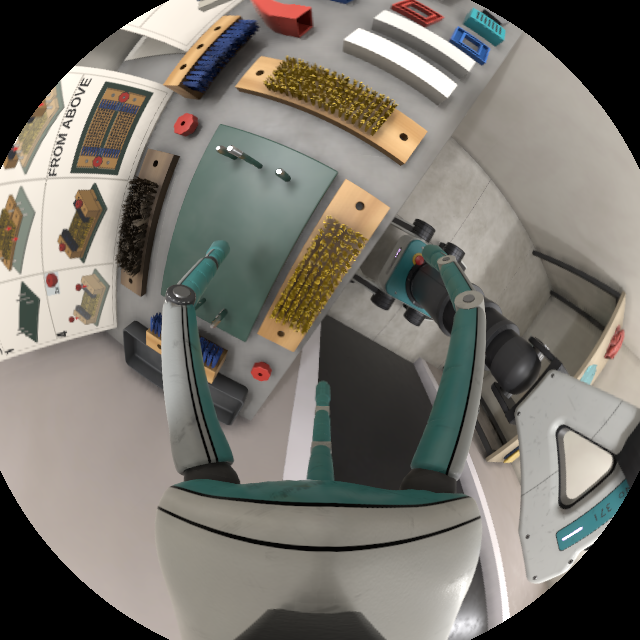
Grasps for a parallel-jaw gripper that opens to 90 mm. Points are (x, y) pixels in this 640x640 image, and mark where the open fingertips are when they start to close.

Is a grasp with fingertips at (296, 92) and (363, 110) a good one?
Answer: No

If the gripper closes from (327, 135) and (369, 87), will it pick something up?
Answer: Yes

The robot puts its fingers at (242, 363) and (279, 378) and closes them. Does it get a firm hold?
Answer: Yes

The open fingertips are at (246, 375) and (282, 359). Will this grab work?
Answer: Yes

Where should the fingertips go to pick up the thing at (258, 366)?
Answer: [[247, 361], [277, 373]]

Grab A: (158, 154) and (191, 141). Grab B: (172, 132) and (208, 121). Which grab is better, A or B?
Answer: B

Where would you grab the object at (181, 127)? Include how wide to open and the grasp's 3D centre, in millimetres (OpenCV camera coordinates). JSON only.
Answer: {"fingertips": [[178, 143], [201, 110]], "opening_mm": 50, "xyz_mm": [-155, -230, 144]}

